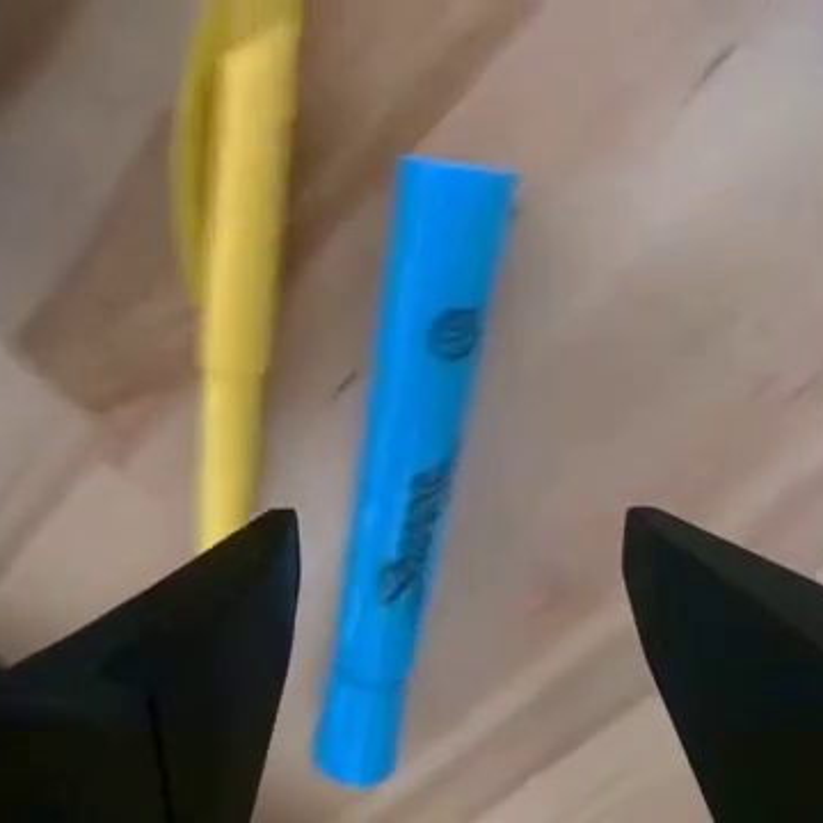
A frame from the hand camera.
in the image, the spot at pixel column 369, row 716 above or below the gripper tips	Below
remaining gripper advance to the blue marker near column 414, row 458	1.5 centimetres
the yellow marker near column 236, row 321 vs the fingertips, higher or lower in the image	Higher
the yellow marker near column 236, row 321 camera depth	12.2 centimetres
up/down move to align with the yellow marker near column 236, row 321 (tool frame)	Up 2.9 centimetres
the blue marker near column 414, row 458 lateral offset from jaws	Left 0.8 centimetres
